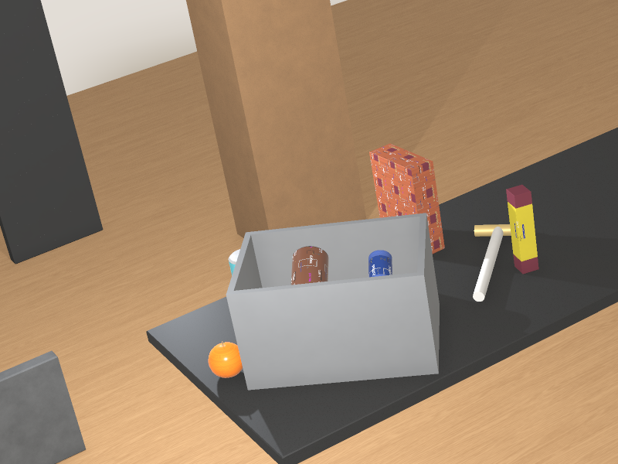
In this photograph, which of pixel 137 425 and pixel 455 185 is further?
pixel 455 185

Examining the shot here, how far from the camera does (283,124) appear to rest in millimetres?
4524

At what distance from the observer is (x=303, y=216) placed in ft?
15.403

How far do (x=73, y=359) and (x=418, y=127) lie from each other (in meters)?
2.050

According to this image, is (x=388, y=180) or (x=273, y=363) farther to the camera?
(x=388, y=180)

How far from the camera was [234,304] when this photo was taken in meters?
2.398

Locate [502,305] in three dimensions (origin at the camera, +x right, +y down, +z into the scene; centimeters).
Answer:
(40.4, 15.2, 261.1)

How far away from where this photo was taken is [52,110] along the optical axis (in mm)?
4917

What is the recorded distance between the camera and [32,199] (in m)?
4.988

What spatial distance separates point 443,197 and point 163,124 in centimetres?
183.5

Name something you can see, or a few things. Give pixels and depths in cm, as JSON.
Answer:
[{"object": "box", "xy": [407, 188], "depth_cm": 279.7}]

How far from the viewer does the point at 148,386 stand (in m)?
4.048

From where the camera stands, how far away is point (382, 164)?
9.366 ft

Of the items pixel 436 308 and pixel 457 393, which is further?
pixel 457 393

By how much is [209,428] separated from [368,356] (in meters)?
1.456

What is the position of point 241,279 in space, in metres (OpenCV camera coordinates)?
(-0.134, 0.094, 2.475)

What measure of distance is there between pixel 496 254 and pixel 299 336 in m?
0.582

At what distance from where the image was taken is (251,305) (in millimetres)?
2395
